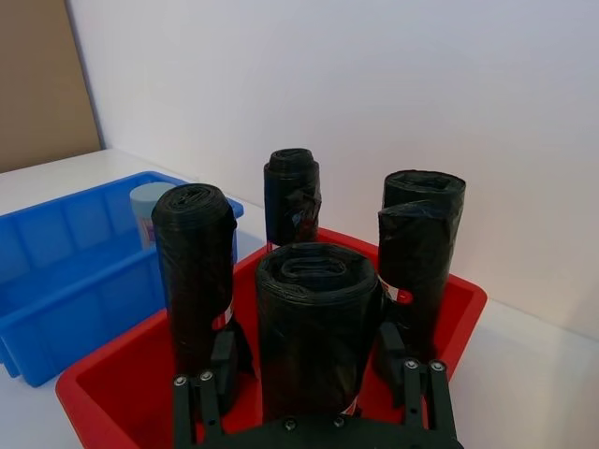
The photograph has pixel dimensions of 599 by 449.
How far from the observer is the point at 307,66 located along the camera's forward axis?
415mm

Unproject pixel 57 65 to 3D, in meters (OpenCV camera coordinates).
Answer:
(-0.448, -0.299, 0.681)

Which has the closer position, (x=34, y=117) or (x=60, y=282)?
(x=60, y=282)

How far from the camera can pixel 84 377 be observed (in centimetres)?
20.8

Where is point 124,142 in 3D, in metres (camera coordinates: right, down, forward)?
(-0.351, -0.167, 0.743)

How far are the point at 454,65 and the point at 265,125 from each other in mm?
247

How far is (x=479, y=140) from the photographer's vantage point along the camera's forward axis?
13.03 inches

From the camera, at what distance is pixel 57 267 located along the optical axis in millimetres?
404

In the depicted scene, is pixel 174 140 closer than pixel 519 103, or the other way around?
pixel 519 103

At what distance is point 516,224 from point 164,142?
56.3cm

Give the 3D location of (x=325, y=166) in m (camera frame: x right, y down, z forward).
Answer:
(0.033, -0.072, 0.452)

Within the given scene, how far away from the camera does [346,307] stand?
0.133 m

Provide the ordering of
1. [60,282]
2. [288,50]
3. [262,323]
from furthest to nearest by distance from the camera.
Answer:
[288,50], [60,282], [262,323]

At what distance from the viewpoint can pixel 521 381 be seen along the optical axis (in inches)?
11.49

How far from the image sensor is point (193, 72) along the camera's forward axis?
53.6cm

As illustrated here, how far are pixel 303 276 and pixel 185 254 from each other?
0.220 feet

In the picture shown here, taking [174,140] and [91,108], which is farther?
[91,108]

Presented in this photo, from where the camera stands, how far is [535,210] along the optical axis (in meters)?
0.324

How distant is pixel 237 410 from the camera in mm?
265

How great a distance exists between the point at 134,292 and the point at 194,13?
38.4 centimetres

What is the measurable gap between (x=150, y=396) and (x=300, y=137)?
0.326m

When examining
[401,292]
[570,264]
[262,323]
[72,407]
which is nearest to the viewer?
[262,323]

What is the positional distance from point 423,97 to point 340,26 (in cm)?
11.4
